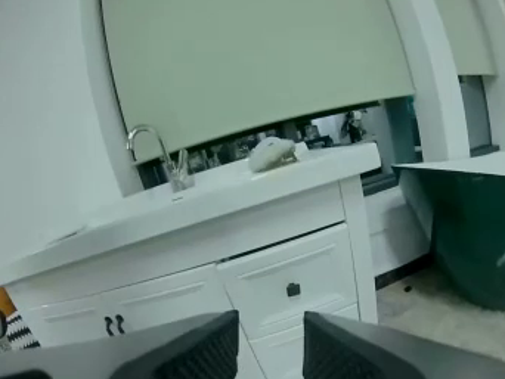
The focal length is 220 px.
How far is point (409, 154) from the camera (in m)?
1.503
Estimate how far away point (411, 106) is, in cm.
141.3
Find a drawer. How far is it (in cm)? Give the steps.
Position in the image: (281, 282)
Endpoints: (233, 302), (352, 263)
Size in pixels = √((352 − 233)² + (302 − 263)²) = 125 px
Actual size ≈ 28.7 cm
Distance from the camera = focal length × actual size / size in pixels = 220 × 28.7 / 125 = 50.5 cm
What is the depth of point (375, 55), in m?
1.027
